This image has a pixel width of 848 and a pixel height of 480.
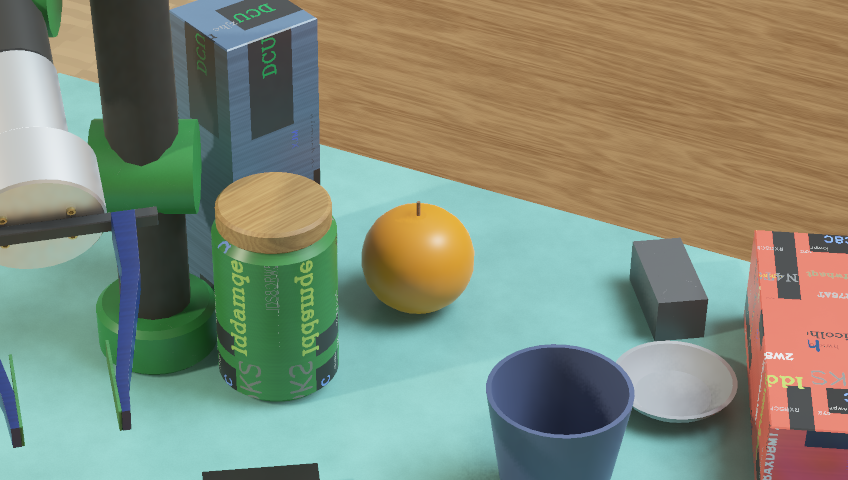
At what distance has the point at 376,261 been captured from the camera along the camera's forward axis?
4.284ft

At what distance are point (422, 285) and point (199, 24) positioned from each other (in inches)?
8.66

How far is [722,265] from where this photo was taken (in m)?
1.39

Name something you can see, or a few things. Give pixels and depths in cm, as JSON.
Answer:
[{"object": "bowl", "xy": [678, 380], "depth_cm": 127.8}, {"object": "jar", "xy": [276, 286], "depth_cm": 120.3}]

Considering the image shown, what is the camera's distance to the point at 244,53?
4.019 ft

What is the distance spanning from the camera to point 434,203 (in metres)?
1.45

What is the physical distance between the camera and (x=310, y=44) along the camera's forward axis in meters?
1.26

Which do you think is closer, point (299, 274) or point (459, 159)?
point (299, 274)

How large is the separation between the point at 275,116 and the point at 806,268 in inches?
13.67

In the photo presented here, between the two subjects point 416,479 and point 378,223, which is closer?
point 416,479

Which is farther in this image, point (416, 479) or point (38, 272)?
point (38, 272)

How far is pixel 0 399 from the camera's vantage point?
0.95m

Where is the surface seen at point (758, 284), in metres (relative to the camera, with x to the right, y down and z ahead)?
(0.208, 0.028, 1.255)

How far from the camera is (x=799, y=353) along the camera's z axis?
1195mm

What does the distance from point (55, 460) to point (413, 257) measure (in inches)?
10.24

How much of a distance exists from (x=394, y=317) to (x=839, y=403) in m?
0.32

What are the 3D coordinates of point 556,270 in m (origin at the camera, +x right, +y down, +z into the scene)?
(0.091, 0.021, 1.381)

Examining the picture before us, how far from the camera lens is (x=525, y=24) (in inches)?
70.41
